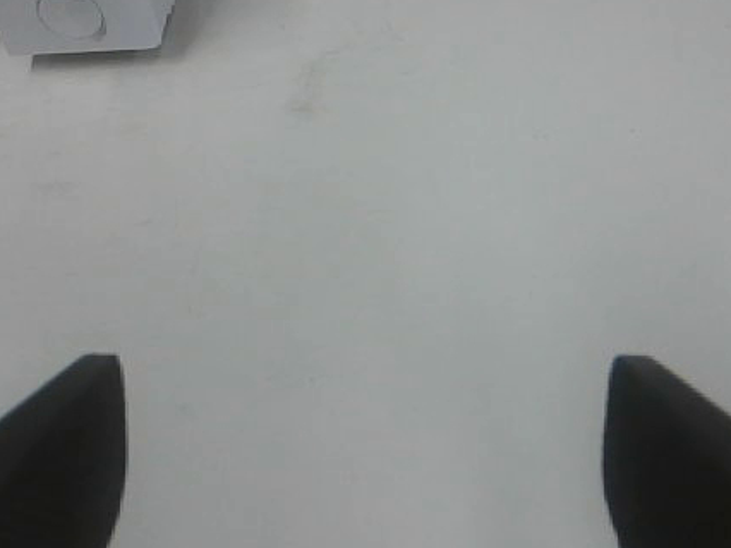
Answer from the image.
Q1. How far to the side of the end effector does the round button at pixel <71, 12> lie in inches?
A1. left by 6.4 in

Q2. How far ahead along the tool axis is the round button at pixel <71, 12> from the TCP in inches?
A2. about 15.8 in

